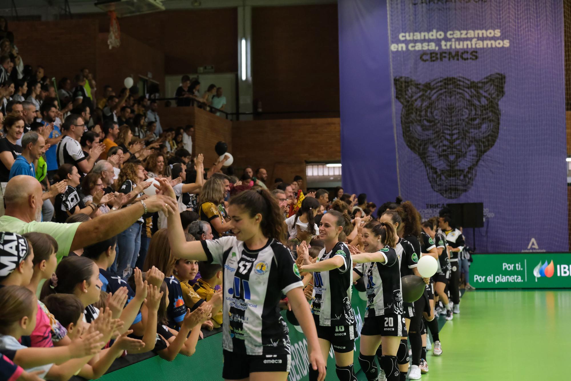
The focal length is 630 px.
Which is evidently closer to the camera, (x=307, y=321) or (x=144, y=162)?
(x=307, y=321)

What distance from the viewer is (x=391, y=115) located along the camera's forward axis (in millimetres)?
18203

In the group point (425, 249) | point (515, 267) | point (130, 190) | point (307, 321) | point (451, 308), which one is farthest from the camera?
point (515, 267)

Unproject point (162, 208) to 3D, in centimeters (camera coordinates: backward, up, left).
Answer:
(-337, -10, 66)

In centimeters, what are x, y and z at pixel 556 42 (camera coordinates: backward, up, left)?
(-1783, 420, -771)

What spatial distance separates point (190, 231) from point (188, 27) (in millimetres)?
19698

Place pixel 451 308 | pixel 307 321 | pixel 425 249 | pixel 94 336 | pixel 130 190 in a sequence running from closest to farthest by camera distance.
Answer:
1. pixel 94 336
2. pixel 307 321
3. pixel 130 190
4. pixel 425 249
5. pixel 451 308

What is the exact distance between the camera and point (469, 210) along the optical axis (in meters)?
17.6

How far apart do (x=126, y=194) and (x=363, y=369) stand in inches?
111

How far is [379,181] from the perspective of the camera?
59.3ft

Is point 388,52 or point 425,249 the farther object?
point 388,52

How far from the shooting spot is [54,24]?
18.1 metres

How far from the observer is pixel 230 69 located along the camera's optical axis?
2388 centimetres

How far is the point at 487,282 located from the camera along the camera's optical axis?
17.6 m

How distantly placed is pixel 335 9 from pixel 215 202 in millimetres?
17680

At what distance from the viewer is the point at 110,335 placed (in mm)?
2654

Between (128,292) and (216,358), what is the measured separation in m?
1.18

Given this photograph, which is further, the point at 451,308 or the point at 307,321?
the point at 451,308

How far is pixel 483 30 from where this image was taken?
1800cm

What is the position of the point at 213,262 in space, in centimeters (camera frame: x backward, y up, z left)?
(-375, -43, 43)

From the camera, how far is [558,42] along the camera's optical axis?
1780cm

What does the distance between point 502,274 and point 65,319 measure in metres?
16.3

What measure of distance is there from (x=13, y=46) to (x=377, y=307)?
10186 mm
